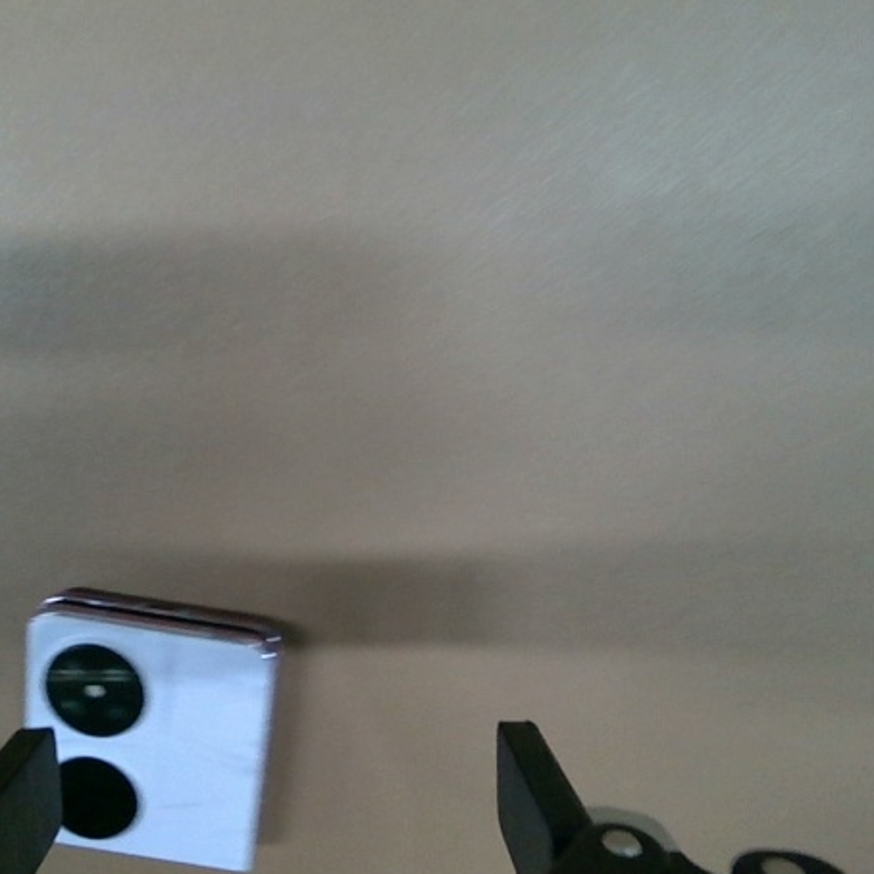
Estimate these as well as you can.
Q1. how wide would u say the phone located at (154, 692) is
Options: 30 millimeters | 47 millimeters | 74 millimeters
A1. 74 millimeters

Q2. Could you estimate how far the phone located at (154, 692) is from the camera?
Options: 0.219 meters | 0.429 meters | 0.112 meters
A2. 0.219 meters

